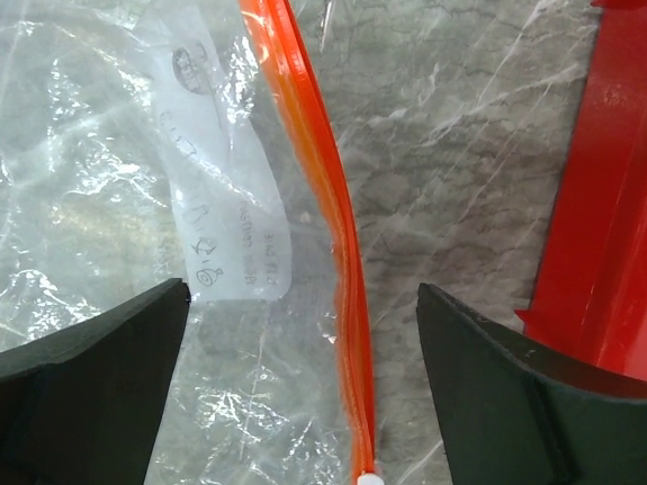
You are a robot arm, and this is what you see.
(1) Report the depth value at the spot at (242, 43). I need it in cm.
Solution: 19 cm.
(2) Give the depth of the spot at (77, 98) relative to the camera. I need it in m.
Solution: 0.19 m.
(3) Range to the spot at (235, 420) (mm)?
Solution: 245 mm.
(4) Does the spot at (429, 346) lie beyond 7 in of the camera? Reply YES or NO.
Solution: NO.
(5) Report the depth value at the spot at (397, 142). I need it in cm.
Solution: 21 cm.
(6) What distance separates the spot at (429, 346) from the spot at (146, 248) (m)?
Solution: 0.14 m.
